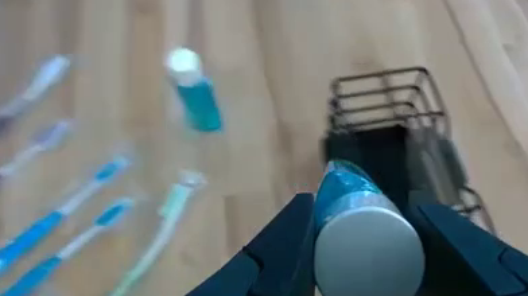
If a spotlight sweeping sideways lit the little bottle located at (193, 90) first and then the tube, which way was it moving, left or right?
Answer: right
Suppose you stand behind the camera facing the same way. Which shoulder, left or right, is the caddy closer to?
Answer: right
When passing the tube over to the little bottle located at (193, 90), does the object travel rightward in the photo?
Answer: no
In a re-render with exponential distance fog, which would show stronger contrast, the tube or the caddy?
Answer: the tube
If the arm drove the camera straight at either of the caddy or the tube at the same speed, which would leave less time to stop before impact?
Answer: the tube
